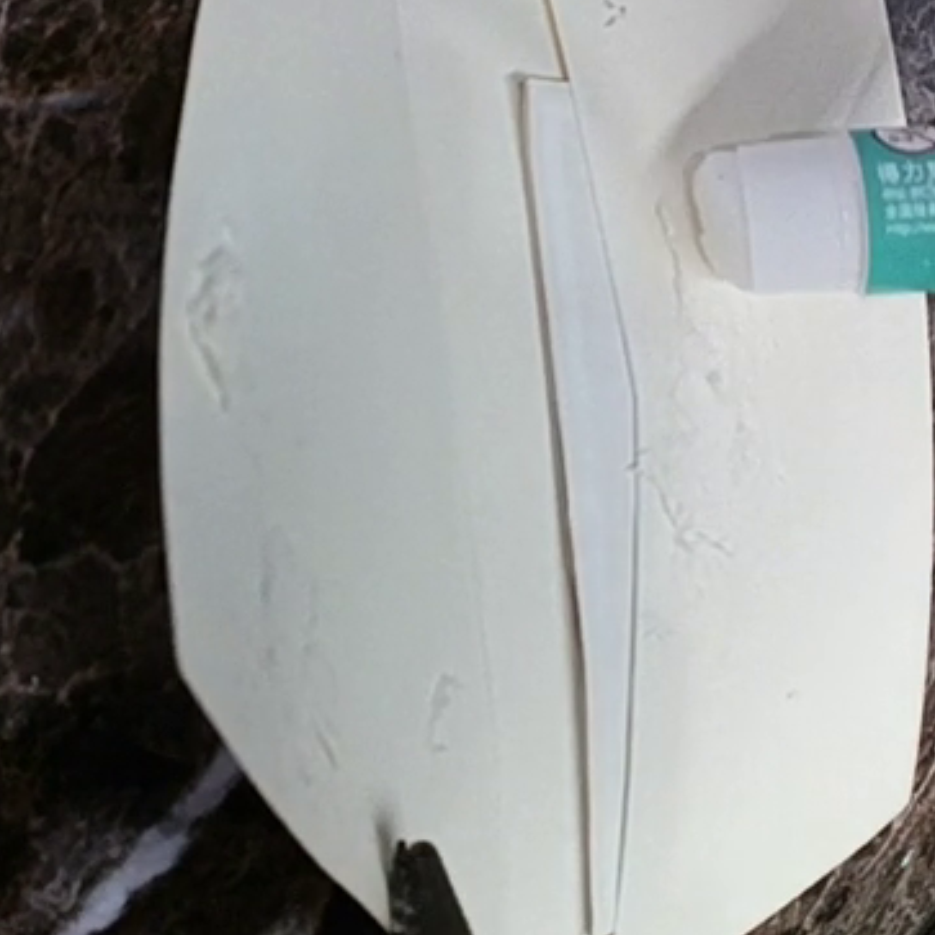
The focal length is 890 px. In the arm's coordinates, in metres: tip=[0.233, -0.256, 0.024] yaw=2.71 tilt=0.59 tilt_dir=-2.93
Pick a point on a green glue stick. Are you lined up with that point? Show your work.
Green glue stick: at (884, 207)
Where the gripper would land: (349, 835)
Gap right in the picture ~ 0.061 m
Gap up in the picture ~ 0.078 m
Picture right, in the arm's axes = (cos(yaw), sin(yaw)) = (cos(2.71), sin(2.71)) = (-0.908, 0.418)
Picture up, in the arm's axes = (-sin(yaw), cos(yaw)) = (-0.418, -0.908)
Move = gap right * picture right + gap up * picture up = 0.061 * (-0.908, 0.418) + 0.078 * (-0.418, -0.908) = (-0.088, -0.045) m
New position = tip + move = (0.233, -0.256) + (-0.088, -0.045) = (0.145, -0.301) m
Length of the move = sqrt((-0.088)**2 + (-0.045)**2) = 0.099 m
Lined up (within 0.02 m)? 0.099 >= 0.02, so no
